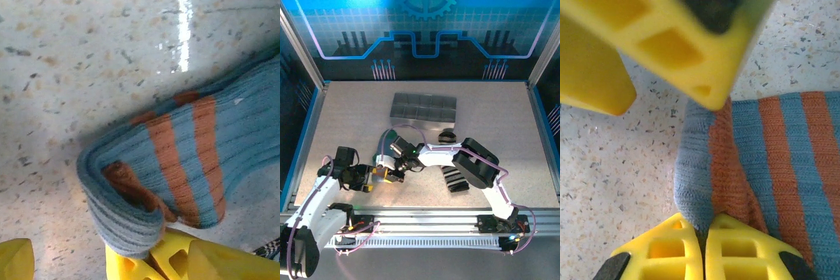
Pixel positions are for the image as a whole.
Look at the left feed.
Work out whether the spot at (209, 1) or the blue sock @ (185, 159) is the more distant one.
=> blue sock @ (185, 159)
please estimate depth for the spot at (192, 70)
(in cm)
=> 11
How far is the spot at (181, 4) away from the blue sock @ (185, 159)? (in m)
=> 0.06
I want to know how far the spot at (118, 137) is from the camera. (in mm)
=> 111
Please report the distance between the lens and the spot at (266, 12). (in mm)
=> 110
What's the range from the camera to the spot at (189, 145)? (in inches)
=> 5
